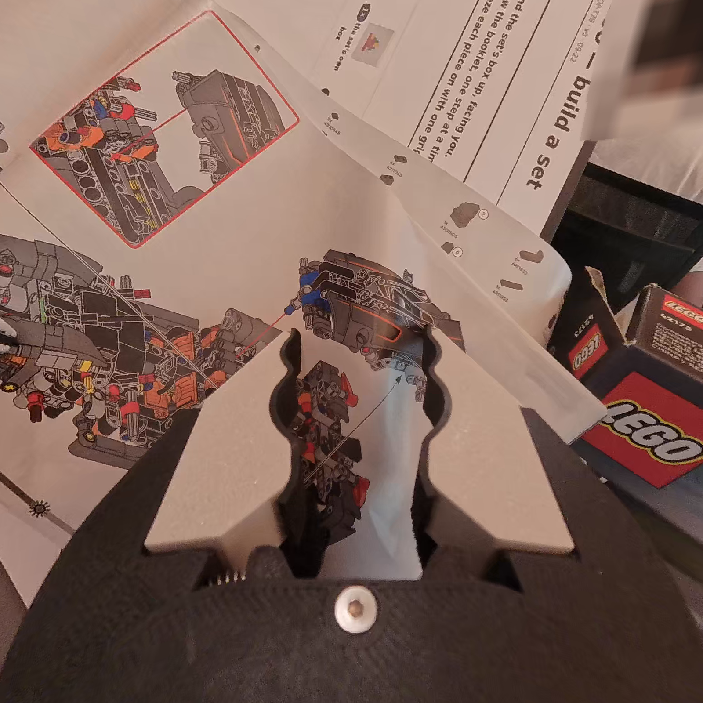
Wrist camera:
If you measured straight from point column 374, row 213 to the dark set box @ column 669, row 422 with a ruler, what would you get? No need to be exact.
14 cm.
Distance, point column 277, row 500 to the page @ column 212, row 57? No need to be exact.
17 cm.
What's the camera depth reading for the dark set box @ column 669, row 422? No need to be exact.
13 cm.
